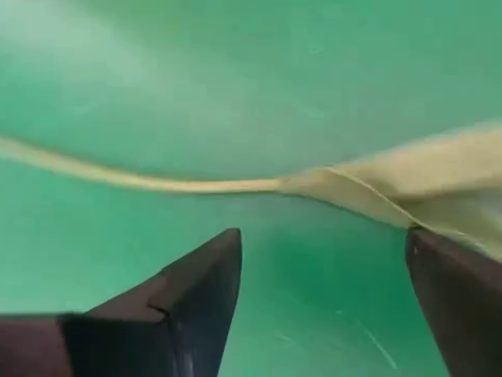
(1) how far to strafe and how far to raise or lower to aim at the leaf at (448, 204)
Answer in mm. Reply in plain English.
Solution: 45 mm right and 8 mm up.
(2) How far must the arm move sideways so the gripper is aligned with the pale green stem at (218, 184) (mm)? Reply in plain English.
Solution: 38 mm left to line up with the pale green stem at (218, 184).
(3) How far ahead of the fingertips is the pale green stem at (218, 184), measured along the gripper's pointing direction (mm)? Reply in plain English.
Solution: 30 mm forward.
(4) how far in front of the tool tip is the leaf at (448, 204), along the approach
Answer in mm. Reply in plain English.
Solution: 12 mm or so.
